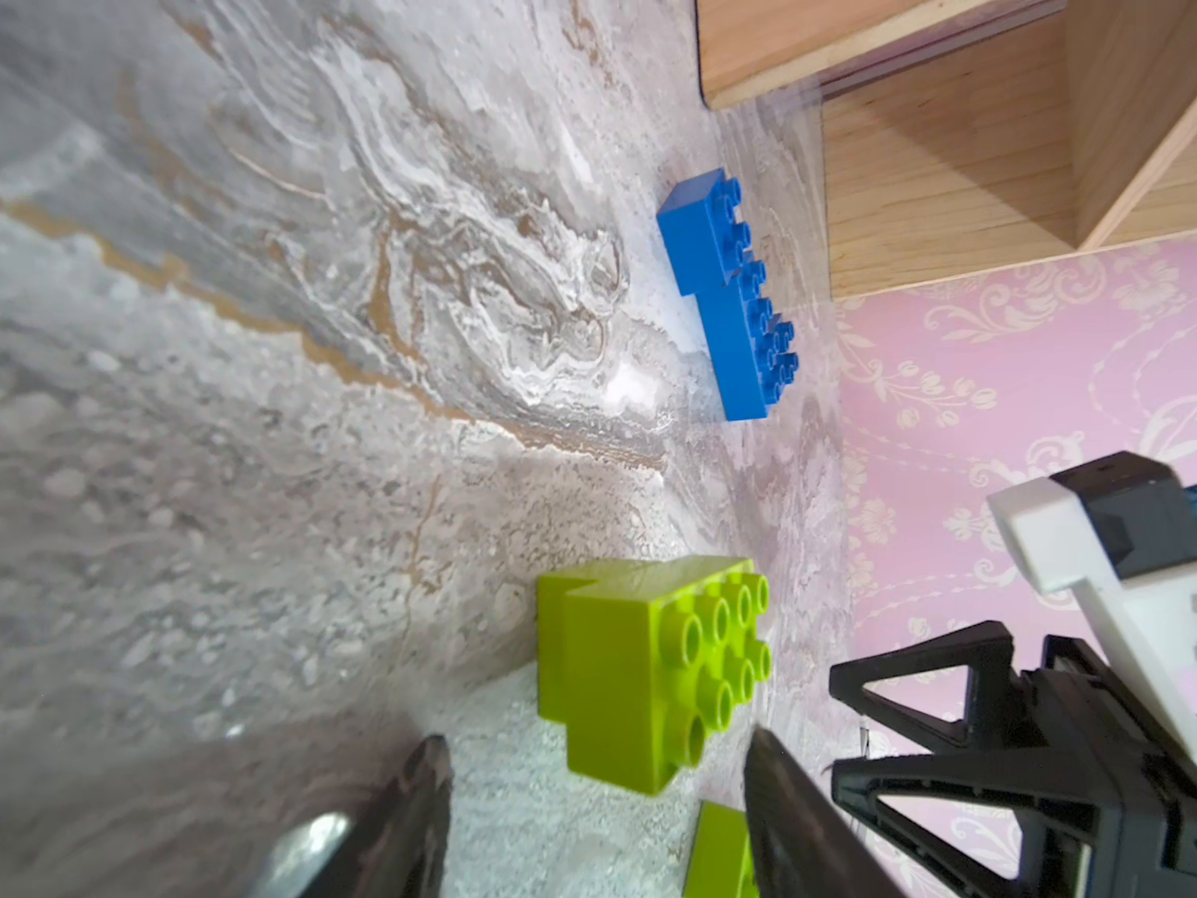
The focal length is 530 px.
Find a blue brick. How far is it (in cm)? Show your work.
Pixel: (707, 238)
Edges: (665, 245), (738, 222)
Size in pixels = sqrt((738 - 665)**2 + (245 - 222)**2) = 77 px
Real size ~ 2.7 cm
Depth = focal length * real size / size in pixels = 530 * 2.7 / 77 = 18.6 cm
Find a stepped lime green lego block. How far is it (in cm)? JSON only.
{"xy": [654, 657], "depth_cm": 9.1}
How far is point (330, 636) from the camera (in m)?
0.082
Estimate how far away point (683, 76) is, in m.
0.223
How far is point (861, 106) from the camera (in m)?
0.543
